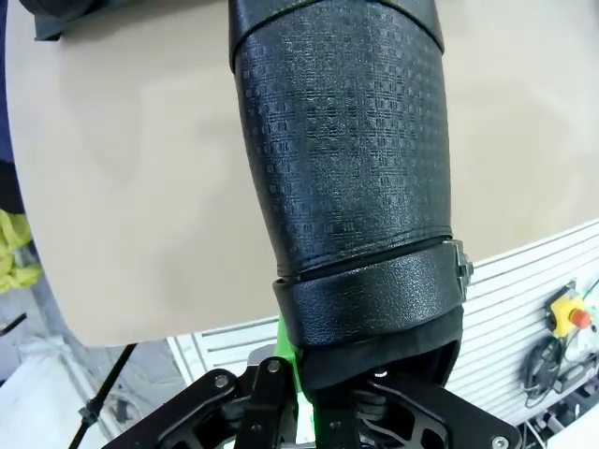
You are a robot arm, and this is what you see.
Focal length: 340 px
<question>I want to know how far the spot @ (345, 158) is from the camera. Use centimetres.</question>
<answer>That's 8.7 centimetres.</answer>
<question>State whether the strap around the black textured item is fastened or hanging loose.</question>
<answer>The strap is fastened around the item.</answer>
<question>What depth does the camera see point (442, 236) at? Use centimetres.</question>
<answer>Approximately 9.6 centimetres.</answer>
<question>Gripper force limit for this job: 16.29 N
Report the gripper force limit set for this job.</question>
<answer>16.29 N</answer>
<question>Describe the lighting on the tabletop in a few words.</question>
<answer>Bright, with some soft shadows</answer>
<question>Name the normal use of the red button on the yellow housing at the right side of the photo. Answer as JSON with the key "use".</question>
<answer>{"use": "stopping a machine in an emergency"}</answer>
